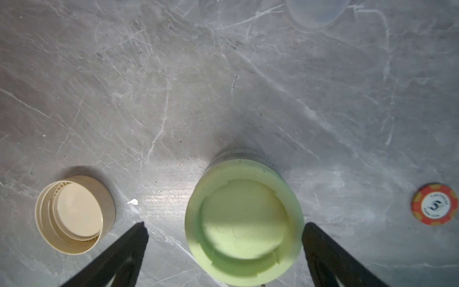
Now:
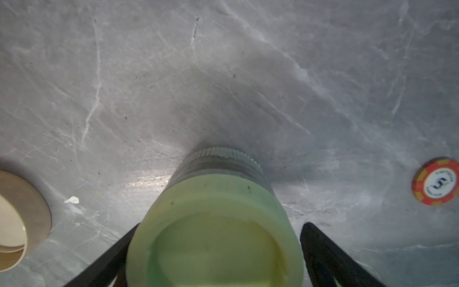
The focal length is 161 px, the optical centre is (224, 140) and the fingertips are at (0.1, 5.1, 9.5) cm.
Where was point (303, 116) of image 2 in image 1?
[313, 145]
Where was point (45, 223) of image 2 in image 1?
[112, 218]
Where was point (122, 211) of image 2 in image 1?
[169, 213]
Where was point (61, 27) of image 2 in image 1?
[146, 81]
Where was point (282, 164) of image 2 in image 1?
[297, 181]
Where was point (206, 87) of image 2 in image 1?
[239, 121]
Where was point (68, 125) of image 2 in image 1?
[139, 145]
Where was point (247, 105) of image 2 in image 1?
[270, 135]
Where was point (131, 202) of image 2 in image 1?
[176, 206]
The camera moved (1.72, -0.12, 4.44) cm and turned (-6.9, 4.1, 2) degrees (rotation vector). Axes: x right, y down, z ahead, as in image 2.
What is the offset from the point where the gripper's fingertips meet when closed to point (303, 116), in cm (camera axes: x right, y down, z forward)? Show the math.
Same point in image 1: (313, 145)
Lens distortion: small
Without the rotation = (313, 145) rotated by (6.9, -4.1, -2) degrees = (299, 123)
Disparity in y = 123 - 116 = 7 px, too small to triangulate
Estimated depth ≈ 12.8 cm
Right of the camera = (x - centre x) * depth / focal length = (303 - 224) * 12.8 / 161 = 6.3 cm
Down from the camera = (y - centre y) * depth / focal length = (116 - 140) * 12.8 / 161 = -1.9 cm
From the fingertips = (right, down, depth) - fingertips = (6.3, -1.9, 12.8) - (0.1, 5.1, 9.5) = (6.2, -7.0, 3.3) cm
Between the fingers? no
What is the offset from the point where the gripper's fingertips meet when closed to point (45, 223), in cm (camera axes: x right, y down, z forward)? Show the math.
Same point in image 1: (112, 218)
Lens distortion: small
Without the rotation = (112, 218) rotated by (6.9, -4.1, -2) degrees = (103, 203)
Disparity in x = 103 - 45 = 58 px
Pixels from centre = 103 - 224 = -121 px
Depth = (focal length * move right - pixels from centre * move ahead) / disparity = (161 * 1.72 - (-121) * 4.44) / 58 = (276.92 - (-537.24)) / 58 = 814.16 / 58 = 14.0 cm
Right of the camera ≈ -15.6 cm
Down from the camera ≈ 6.8 cm
From the fingertips = (right, down, depth) - fingertips = (-15.6, 6.8, 14.0) - (0.1, 5.1, 9.5) = (-15.7, 1.7, 4.5) cm
Between the fingers? no
